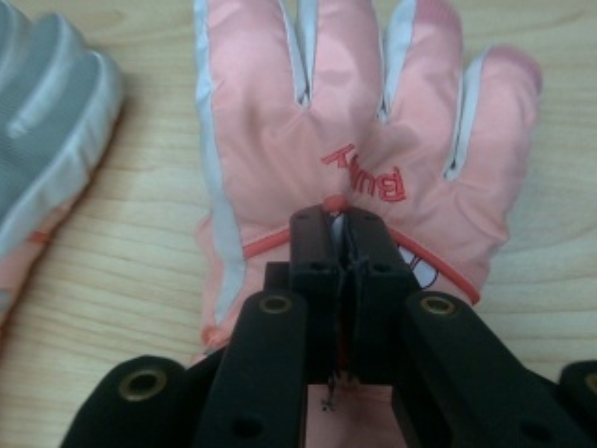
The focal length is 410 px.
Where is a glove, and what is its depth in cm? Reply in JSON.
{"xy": [19, 127], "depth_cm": 16.7}
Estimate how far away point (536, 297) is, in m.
0.140
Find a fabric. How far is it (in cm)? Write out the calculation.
Location: (349, 118)
Edge pixels: (205, 174), (524, 171)
Span in pixels = √((524 − 205)² + (174 − 171)²) = 319 px
True span ≈ 9.6 cm
Depth = focal length × true span ÷ span in pixels = 410 × 9.6 ÷ 319 = 12.3 cm
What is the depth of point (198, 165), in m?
0.179
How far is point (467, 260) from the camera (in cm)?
11.1
